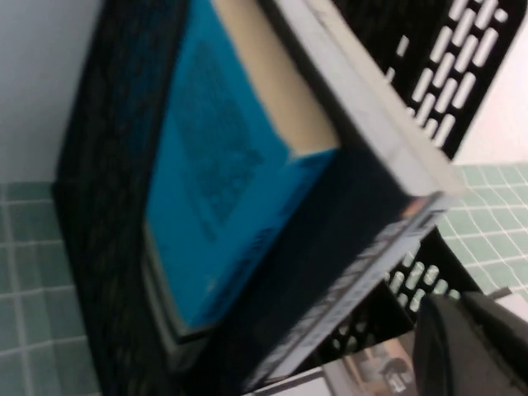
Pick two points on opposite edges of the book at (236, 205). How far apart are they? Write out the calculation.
Actual span ≈ 13.5 cm
Opposite edges: (213, 325), (271, 27)
Apparent span = √((271 - 213)² + (325 - 27)²) = 304 px
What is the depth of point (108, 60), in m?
0.316
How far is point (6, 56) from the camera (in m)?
0.340
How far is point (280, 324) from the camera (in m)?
0.206
